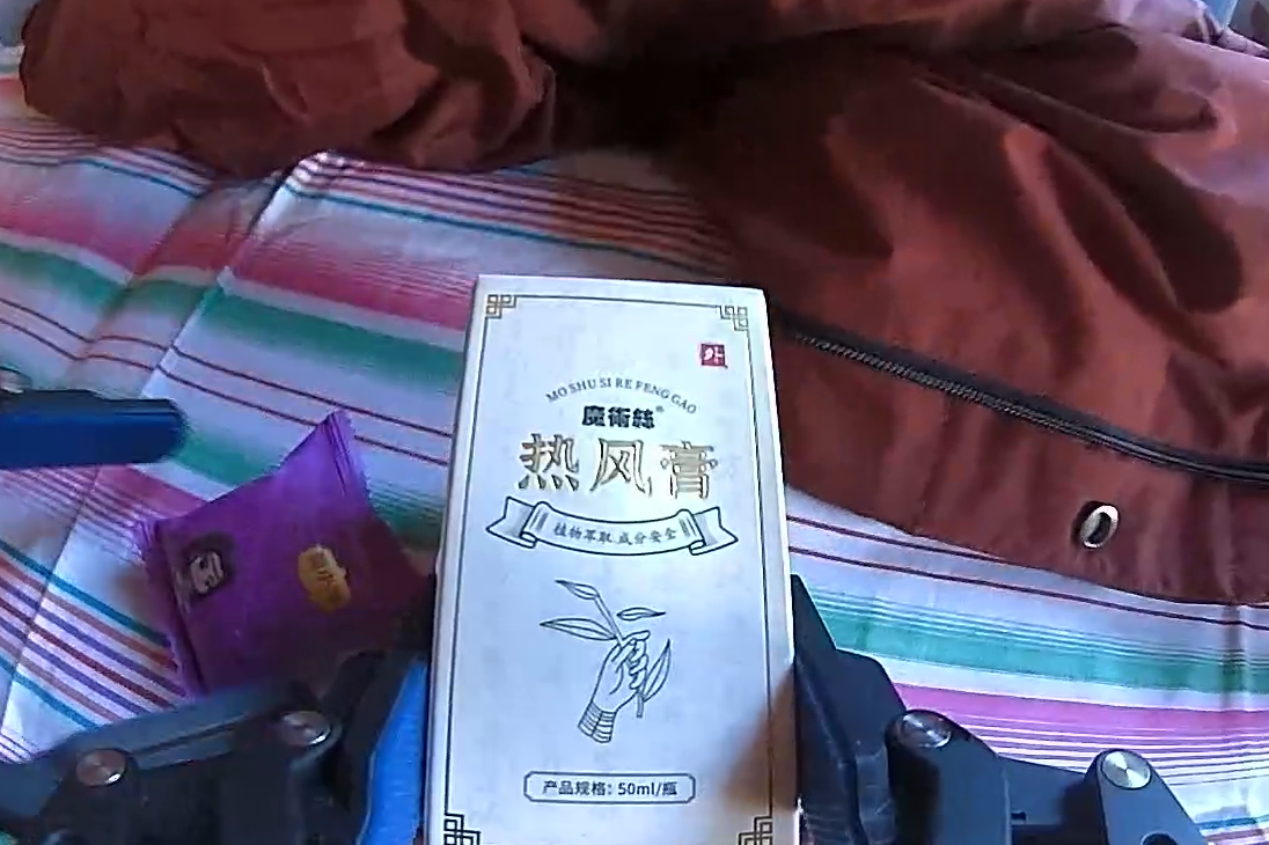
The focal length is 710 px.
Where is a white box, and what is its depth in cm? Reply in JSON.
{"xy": [615, 578], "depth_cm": 10.1}
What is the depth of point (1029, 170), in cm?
15.4
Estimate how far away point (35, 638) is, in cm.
14.7
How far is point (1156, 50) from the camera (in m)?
0.137
